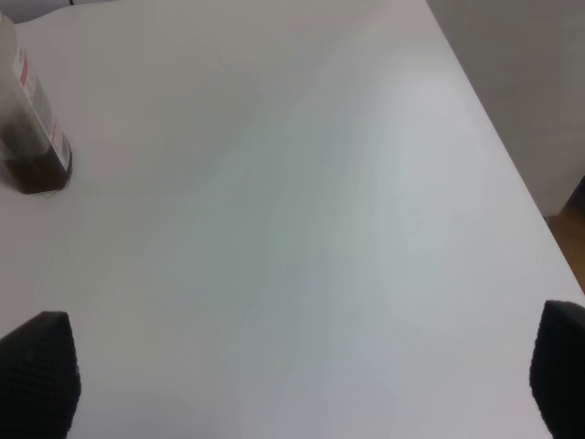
Query: Is the bare white table at (x=302, y=229) nearer the camera than the spot at pixel (x=527, y=380), or is it the reverse? Reply in plain English.
Result: The closer one is the spot at pixel (x=527, y=380).
Query: Relative to the camera, is the spot at pixel (x=407, y=100) nearer than the spot at pixel (x=376, y=358)? Yes or no?
Result: no
Query: What is the direct line distance between the bare white table at (x=302, y=229) and the spot at pixel (x=477, y=54)? Reply in plain English.
Result: Roughly 488 millimeters in a straight line.
